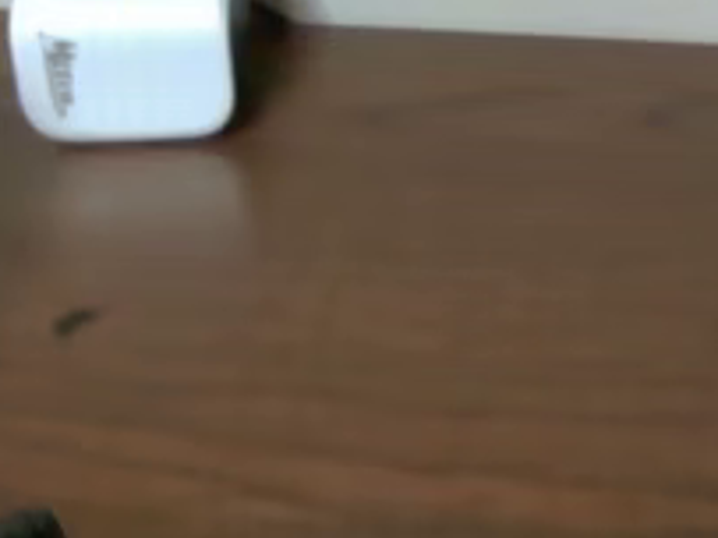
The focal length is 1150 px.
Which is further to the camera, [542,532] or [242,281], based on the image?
[242,281]

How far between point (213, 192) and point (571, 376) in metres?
0.182

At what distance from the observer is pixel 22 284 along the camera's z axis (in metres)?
0.444

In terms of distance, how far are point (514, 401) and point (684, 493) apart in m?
0.065

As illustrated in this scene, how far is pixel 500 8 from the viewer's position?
58.6 centimetres

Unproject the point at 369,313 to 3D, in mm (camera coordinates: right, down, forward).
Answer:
(6, 15, 410)

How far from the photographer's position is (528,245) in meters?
0.437

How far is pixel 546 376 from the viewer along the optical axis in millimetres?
374

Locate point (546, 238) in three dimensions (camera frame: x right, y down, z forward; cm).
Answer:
(7.2, -1.1, 43.8)

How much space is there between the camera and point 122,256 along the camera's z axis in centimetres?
45.4

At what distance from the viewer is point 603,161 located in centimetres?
48.3

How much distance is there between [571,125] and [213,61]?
155mm

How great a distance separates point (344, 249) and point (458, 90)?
0.140 m

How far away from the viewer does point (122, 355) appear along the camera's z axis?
1.331 ft

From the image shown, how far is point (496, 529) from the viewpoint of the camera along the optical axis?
1.064ft

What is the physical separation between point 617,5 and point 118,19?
0.784 feet

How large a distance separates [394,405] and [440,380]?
0.018 metres

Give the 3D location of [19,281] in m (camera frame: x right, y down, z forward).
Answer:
(-0.116, 0.003, 0.446)

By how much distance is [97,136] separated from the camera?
0.517 metres
